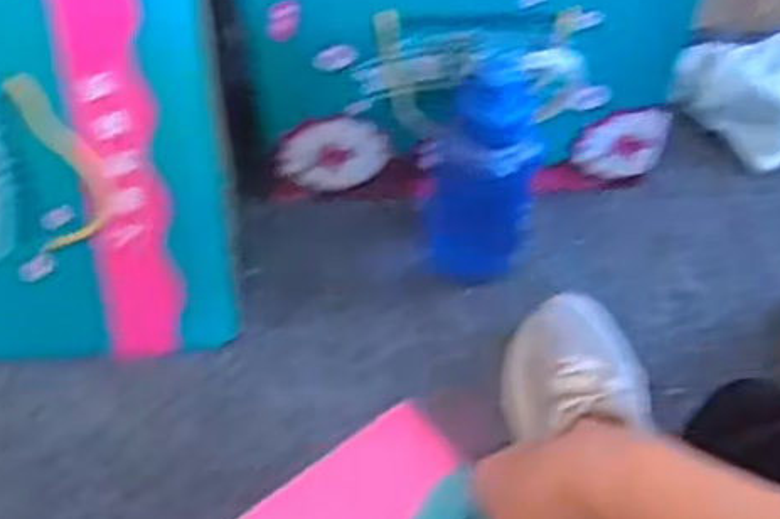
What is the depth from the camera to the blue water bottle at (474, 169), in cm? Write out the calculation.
Opposite edges: (511, 55), (458, 282)
Physical span across the view ~ 18.9 cm
Span in the image = sqrt((511 - 458)**2 + (282 - 55)**2) = 233 px
Focal length ~ 1050 px
Distance = focal length * physical span / span in the image = 1050 * 18.9 / 233 = 85.2 cm
